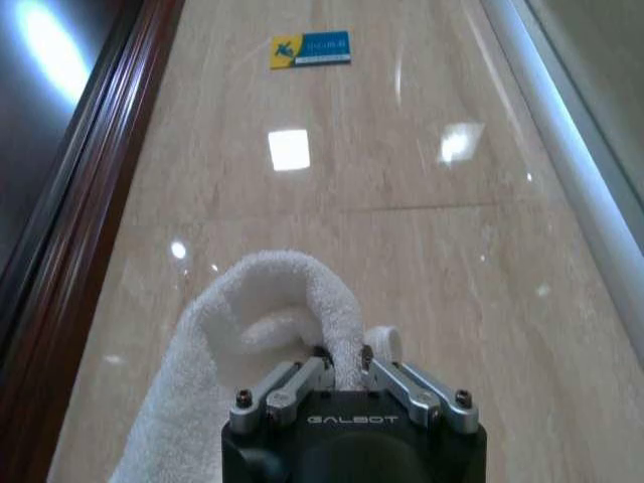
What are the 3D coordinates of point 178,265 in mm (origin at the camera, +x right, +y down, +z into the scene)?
(-154, 15, 346)

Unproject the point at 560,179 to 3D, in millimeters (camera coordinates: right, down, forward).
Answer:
(275, -58, 377)

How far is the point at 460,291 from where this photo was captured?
0.324m

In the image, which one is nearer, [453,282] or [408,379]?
[408,379]

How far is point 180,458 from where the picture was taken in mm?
179

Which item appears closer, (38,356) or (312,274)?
(312,274)

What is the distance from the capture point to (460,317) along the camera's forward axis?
0.312 m

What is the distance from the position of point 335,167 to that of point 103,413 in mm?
299

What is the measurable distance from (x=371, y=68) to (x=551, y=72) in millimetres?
231

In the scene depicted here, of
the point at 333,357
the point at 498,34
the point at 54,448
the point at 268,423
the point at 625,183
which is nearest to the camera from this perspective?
the point at 268,423

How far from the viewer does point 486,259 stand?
0.338m

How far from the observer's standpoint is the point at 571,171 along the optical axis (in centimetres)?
36.6

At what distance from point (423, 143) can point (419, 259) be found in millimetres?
132

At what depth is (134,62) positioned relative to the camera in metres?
0.473

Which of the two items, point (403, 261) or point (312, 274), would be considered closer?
point (312, 274)

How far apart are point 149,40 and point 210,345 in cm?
45.5

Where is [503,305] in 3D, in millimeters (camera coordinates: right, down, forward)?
(174, 43, 315)

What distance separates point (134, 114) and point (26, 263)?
177 millimetres

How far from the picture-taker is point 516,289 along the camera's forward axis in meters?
0.322

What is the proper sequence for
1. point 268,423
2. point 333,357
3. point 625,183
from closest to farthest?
point 268,423 < point 333,357 < point 625,183

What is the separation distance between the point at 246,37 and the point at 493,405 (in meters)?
0.511

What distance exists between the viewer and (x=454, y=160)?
39.9 cm

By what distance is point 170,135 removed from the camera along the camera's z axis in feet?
1.421
